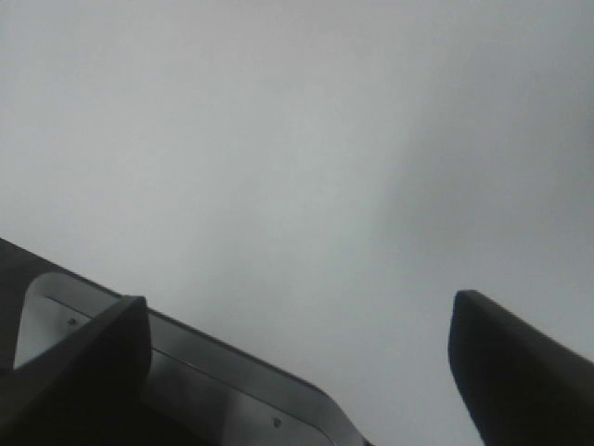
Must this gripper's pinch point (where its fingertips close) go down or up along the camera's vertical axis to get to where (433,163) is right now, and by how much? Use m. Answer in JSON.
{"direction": "up", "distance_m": 0.055}

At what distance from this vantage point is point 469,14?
23.4 cm

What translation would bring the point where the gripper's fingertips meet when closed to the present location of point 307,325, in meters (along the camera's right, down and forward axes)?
(0.006, 0.045, 0.178)

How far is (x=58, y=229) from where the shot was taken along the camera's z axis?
13.39 inches

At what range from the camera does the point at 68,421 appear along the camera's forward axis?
3.15 inches

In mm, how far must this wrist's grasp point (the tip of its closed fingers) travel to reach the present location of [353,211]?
159

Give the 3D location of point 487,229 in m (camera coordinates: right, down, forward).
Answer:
(0.103, 0.012, 0.252)

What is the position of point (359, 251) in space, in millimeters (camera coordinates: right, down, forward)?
(37, 26, 277)

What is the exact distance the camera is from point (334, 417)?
30.6 centimetres

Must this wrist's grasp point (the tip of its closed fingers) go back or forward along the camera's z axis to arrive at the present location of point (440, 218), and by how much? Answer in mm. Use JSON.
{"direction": "forward", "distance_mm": 138}

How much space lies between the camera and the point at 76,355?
8.7cm

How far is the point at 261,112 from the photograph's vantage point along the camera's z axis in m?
0.277

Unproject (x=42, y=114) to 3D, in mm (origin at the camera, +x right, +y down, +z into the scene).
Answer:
(-176, -64, 323)

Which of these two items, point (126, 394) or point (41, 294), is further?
point (41, 294)

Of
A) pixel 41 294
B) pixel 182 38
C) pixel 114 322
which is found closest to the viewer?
pixel 114 322

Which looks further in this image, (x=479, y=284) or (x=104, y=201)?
(x=104, y=201)

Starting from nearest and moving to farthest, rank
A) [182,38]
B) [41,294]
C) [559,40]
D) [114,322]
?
[114,322] → [559,40] → [182,38] → [41,294]

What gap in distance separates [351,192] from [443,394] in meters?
0.133

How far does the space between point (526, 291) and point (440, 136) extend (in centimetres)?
9.6

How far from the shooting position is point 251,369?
31.5 centimetres

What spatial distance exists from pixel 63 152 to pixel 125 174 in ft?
0.165

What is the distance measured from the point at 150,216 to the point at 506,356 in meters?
0.264

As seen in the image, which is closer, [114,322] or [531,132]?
[114,322]

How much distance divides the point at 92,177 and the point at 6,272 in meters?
0.113

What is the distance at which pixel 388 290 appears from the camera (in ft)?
0.907

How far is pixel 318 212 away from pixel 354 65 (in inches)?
3.39

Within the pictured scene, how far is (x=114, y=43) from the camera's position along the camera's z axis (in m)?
0.296
